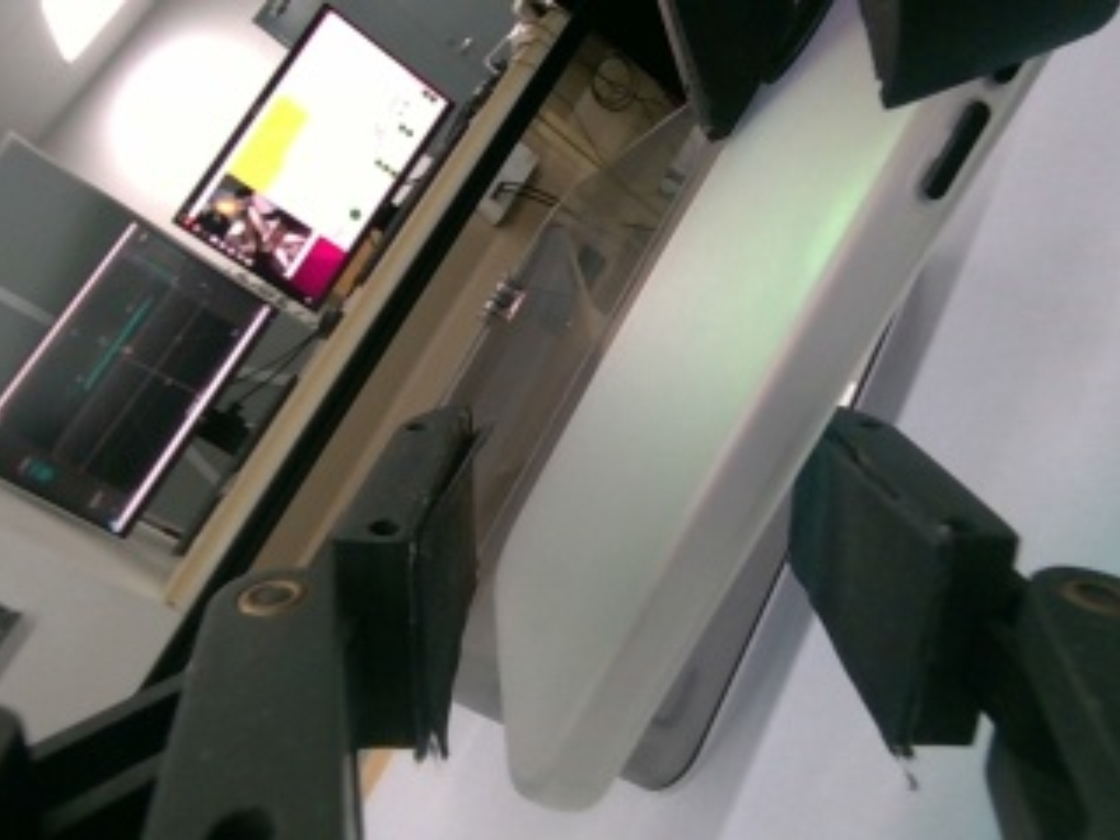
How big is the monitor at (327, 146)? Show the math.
True size ≈ 59.4 cm
Edges: (243, 267), (390, 58)
Size in the image = sqrt((390 - 243)^2 + (267 - 58)^2) = 256 px
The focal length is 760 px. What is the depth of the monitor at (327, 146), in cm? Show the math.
Distance = focal length * true size / size in the image = 760 * 59.4 / 256 = 176.3 cm
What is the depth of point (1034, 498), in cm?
19.1
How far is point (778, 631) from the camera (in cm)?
24.0
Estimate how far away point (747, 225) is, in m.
0.114
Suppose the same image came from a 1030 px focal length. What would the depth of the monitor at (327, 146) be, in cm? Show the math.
Distance = focal length * true size / size in the image = 1030 * 59.4 / 256 = 239.0 cm
